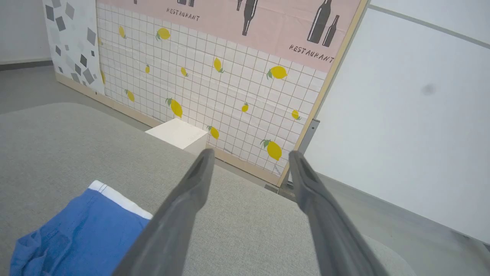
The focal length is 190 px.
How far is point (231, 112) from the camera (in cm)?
94.6
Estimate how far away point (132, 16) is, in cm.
93.2
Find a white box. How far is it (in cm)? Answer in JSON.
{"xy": [179, 133], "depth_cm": 96.8}
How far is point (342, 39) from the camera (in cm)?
67.5
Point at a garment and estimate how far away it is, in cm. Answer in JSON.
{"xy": [79, 245], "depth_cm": 22.3}
